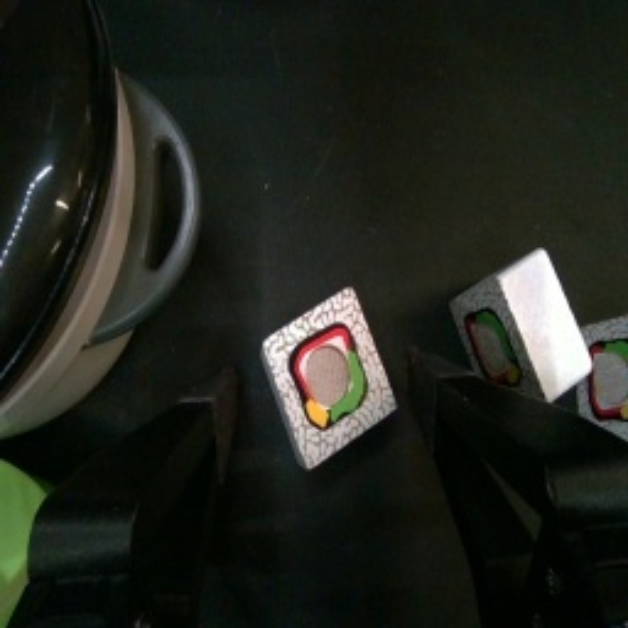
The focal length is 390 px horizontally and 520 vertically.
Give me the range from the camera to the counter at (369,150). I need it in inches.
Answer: 6.6
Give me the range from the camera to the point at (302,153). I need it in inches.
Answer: 6.5
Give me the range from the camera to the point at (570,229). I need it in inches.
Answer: 6.9
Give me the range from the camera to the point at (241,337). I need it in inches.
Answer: 6.0
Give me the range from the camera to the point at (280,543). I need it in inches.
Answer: 5.8
